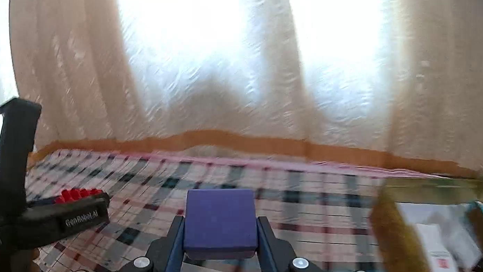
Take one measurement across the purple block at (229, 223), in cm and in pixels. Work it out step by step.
Real size ≈ 3.7 cm
Opposite edges: (185, 224), (256, 223)
Size in pixels = √((256 − 185)² + (224 − 223)²) = 71 px
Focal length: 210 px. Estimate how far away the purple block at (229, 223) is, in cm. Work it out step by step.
Depth = focal length × real size / size in pixels = 210 × 3.7 / 71 = 10.9 cm
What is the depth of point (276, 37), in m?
0.22
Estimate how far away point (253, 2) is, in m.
0.21
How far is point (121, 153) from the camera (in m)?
0.40
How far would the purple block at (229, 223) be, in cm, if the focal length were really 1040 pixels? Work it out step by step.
Depth = focal length × real size / size in pixels = 1040 × 3.7 / 71 = 54.2 cm
